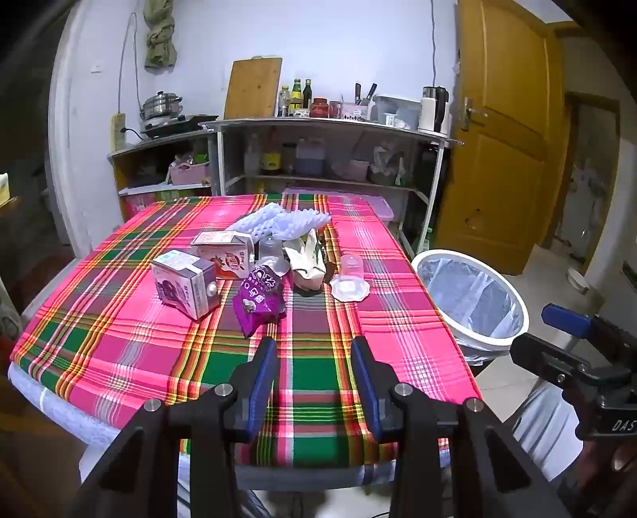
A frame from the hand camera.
How far apart are the spot at pixel (x=232, y=210) and the spot at pixel (x=454, y=380) in real space, point to point in centimetres? Digits only.
Answer:
50
Depth of the spot at pixel (x=454, y=380) from the viewer in centimetres? Digits only.
Answer:
19
The spot at pixel (x=175, y=135) or the spot at pixel (x=229, y=76), which one's closer?
Answer:
spot at pixel (x=175, y=135)
Which sits closer to the camera, the spot at pixel (x=262, y=141) or the spot at pixel (x=232, y=210), in this frame?
Answer:
spot at pixel (x=232, y=210)
Tell me the distance from the viewpoint to the spot at pixel (x=121, y=345). Give it in centimetres. Digits only.
Answer:
19
Give me the range from the camera to the spot at pixel (x=497, y=151). Give it in centimetres. Digits only.
Answer:
91
